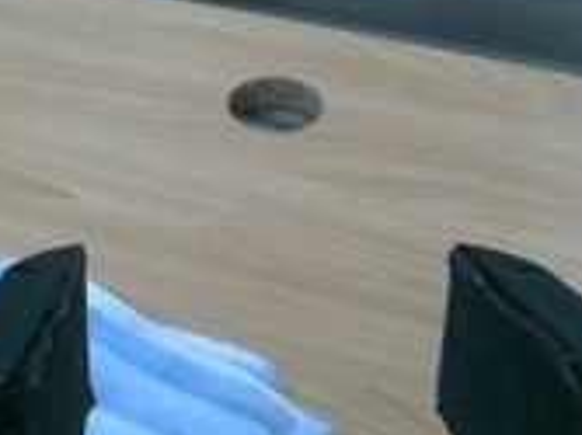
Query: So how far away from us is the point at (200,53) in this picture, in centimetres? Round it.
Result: The camera is 43 cm from the point at (200,53).
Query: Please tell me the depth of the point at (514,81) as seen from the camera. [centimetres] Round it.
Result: 42 cm, roughly.
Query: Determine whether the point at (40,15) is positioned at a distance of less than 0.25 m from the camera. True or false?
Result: False.
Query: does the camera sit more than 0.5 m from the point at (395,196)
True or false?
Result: False.
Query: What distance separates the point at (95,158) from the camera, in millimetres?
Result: I'd estimate 357 mm.
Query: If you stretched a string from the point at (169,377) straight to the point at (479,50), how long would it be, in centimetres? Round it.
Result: My estimate is 141 cm.
